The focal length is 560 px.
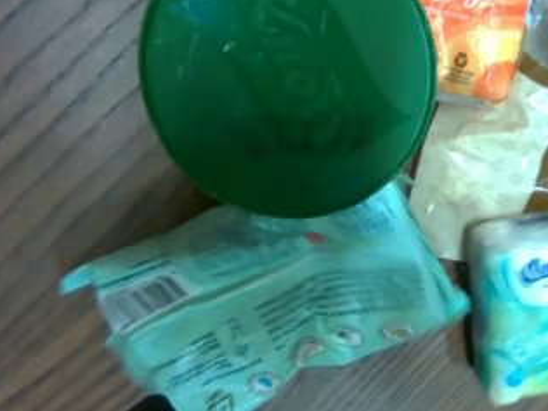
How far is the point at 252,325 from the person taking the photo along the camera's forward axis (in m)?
0.194

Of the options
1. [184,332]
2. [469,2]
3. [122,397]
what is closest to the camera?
[469,2]

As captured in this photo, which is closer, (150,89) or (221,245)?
(150,89)

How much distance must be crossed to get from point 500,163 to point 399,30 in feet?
0.308

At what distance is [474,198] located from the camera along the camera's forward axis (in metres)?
0.202

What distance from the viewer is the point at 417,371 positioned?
23.1 cm

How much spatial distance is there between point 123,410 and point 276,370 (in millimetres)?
62

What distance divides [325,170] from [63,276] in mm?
119

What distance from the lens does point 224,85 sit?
0.402ft

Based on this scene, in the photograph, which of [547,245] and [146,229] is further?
[146,229]

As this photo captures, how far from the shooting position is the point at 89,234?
0.678 feet

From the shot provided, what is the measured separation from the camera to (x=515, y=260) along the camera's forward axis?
0.613 feet

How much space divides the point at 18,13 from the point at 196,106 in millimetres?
103

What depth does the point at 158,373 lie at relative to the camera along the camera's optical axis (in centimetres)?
19.6

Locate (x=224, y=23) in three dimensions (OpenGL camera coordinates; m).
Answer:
(-0.009, 0.037, -0.120)

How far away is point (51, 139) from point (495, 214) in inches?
6.19

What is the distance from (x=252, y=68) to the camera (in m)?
0.123

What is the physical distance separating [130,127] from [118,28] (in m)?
0.032

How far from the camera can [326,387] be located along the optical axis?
22.7 cm

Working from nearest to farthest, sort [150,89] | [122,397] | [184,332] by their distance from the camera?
[150,89], [184,332], [122,397]

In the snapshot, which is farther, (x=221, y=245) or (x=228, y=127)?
(x=221, y=245)

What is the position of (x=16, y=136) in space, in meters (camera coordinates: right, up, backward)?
(-0.081, 0.022, -0.199)

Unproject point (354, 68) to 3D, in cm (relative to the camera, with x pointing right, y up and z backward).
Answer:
(1.8, 3.1, -12.5)
